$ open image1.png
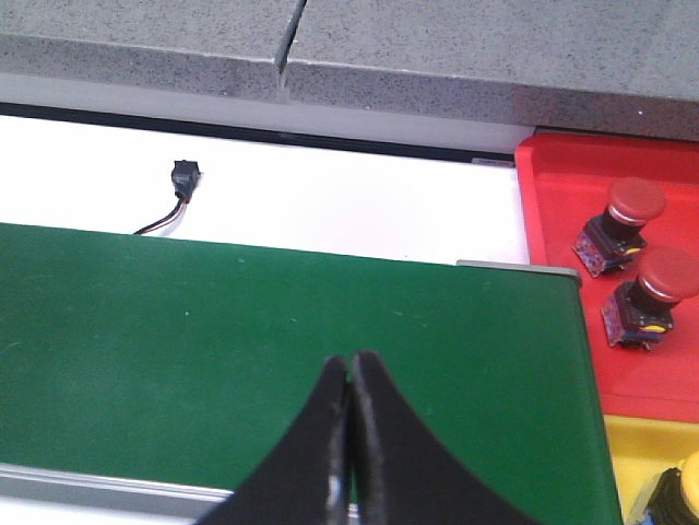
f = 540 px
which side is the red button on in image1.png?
right
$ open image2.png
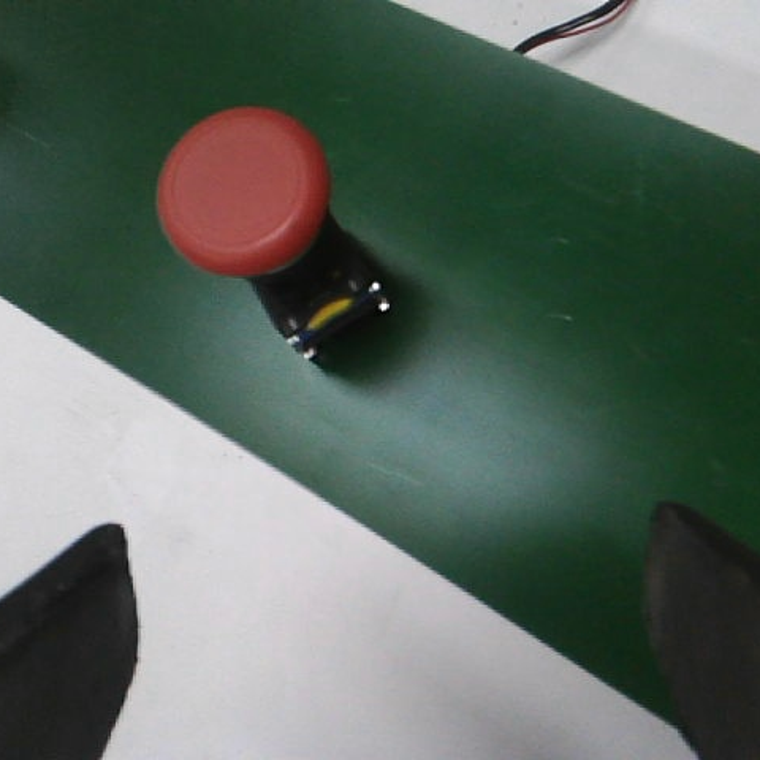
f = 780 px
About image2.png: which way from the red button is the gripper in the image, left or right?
right
